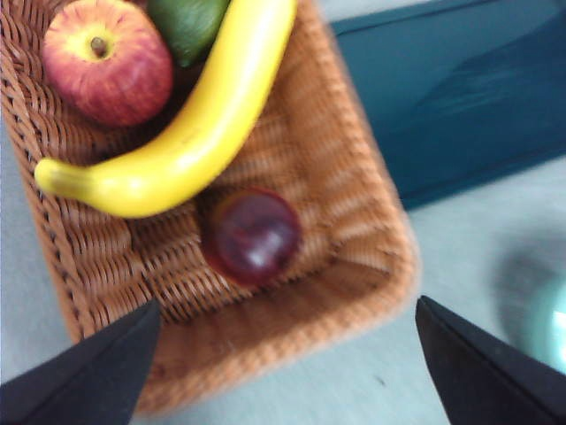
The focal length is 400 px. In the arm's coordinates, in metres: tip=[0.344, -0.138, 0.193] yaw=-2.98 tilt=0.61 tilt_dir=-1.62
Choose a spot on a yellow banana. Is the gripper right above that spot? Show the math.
Yellow banana: at (187, 142)
Going straight down, the gripper lands at: (261, 309)
Gap right in the image ≈ -0.048 m
Gap up in the image ≈ 0.098 m
Image right, in the arm's axes = (cos(yaw), sin(yaw)) = (cos(-2.98), sin(-2.98)) = (-0.987, -0.161)
Image up, in the arm's axes = (-sin(yaw), cos(yaw)) = (0.161, -0.987)
Move = gap right * image right + gap up * image up = -0.048 * (-0.987, -0.161) + 0.098 * (0.161, -0.987) = (0.063, -0.089) m
New position = tip + move = (0.344, -0.138) + (0.063, -0.089) = (0.407, -0.227) m
Length of the move = sqrt(0.063^2 + (-0.089)^2) = 0.109 m
Lined up (within 0.02 m)? 0.109 >= 0.02, so no
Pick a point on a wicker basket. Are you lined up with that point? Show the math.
Wicker basket: at (354, 222)
Going straight down, the gripper lands at: (261, 309)
Gap right in the image ≈ 0.061 m
Gap up in the image ≈ 0.057 m
Image right, in the arm's axes = (cos(yaw), sin(yaw)) = (cos(-2.98), sin(-2.98)) = (-0.987, -0.161)
Image up, in the arm's axes = (-sin(yaw), cos(yaw)) = (0.161, -0.987)
Move = gap right * image right + gap up * image up = 0.061 * (-0.987, -0.161) + 0.057 * (0.161, -0.987) = (-0.051, -0.066) m
New position = tip + move = (0.344, -0.138) + (-0.051, -0.066) = (0.293, -0.204) m
Length of the move = sqrt((-0.051)^2 + (-0.066)^2) = 0.083 m
Lined up (within 0.02 m)? 0.083 >= 0.02, so no
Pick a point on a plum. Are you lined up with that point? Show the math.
Plum: at (254, 235)
Going straight down, the gripper lands at: (261, 309)
Gap right in the image ≈ -0.008 m
Gap up in the image ≈ 0.041 m
Image right, in the arm's axes = (cos(yaw), sin(yaw)) = (cos(-2.98), sin(-2.98)) = (-0.987, -0.161)
Image up, in the arm's axes = (-sin(yaw), cos(yaw)) = (0.161, -0.987)
Move = gap right * image right + gap up * image up = -0.008 * (-0.987, -0.161) + 0.041 * (0.161, -0.987) = (0.014, -0.039) m
New position = tip + move = (0.344, -0.138) + (0.014, -0.039) = (0.358, -0.177) m
Length of the move = sqrt(0.014^2 + (-0.039)^2) = 0.041 m
Lined up (within 0.02 m)? 0.041 >= 0.02, so no
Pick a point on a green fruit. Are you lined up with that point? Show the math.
Green fruit: at (187, 21)
Going straight down, the gripper lands at: (261, 309)
Gap right in the image ≈ -0.051 m
Gap up in the image ≈ 0.174 m
Image right, in the arm's axes = (cos(yaw), sin(yaw)) = (cos(-2.98), sin(-2.98)) = (-0.987, -0.161)
Image up, in the arm's axes = (-sin(yaw), cos(yaw)) = (0.161, -0.987)
Move = gap right * image right + gap up * image up = -0.051 * (-0.987, -0.161) + 0.174 * (0.161, -0.987) = (0.078, -0.164) m
New position = tip + move = (0.344, -0.138) + (0.078, -0.164) = (0.422, -0.302) m
Length of the move = sqrt(0.078^2 + (-0.164)^2) = 0.182 m
Lined up (within 0.02 m)? 0.182 >= 0.02, so no
